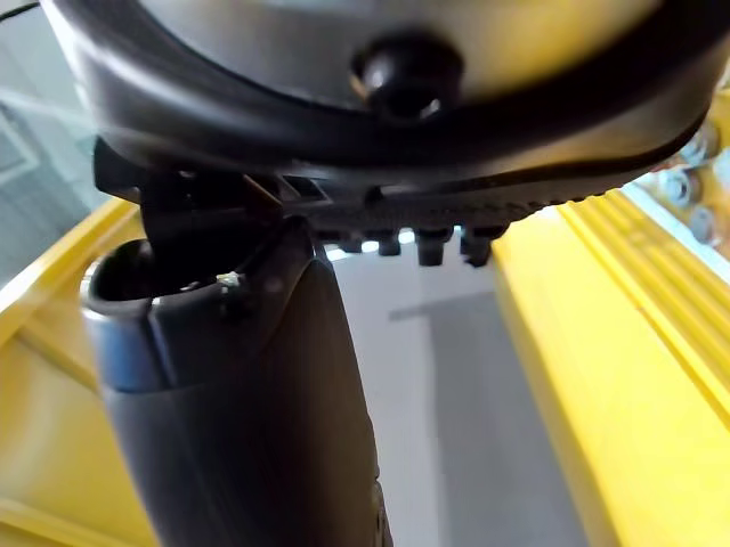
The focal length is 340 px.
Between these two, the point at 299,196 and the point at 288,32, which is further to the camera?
the point at 299,196

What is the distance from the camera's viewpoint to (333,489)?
0.232 feet

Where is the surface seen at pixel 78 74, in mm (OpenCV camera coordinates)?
(-47, -32, 54)

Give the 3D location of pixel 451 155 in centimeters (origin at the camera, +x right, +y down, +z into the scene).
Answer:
(1.3, -2.0, 5.6)

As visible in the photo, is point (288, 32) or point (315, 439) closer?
point (288, 32)

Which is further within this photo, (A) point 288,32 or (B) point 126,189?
(B) point 126,189

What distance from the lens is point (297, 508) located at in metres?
0.063

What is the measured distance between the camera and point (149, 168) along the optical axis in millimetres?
64

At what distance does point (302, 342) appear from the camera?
0.065 m

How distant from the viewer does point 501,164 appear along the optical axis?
0.057 m

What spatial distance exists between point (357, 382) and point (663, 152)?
8.2cm

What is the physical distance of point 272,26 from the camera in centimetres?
4.5

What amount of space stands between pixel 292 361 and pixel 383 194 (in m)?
0.037

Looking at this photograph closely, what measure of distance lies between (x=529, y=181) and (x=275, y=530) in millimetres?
81

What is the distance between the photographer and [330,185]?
6.4 centimetres

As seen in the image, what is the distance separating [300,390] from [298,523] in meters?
0.026

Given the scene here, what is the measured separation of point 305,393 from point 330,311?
0.061 feet

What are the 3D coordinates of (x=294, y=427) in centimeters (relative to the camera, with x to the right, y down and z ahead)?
(-1.4, 2.7, 6.2)

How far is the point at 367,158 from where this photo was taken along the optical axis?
0.057m

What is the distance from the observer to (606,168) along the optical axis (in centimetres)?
6.4

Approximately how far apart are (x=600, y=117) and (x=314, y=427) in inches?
2.82
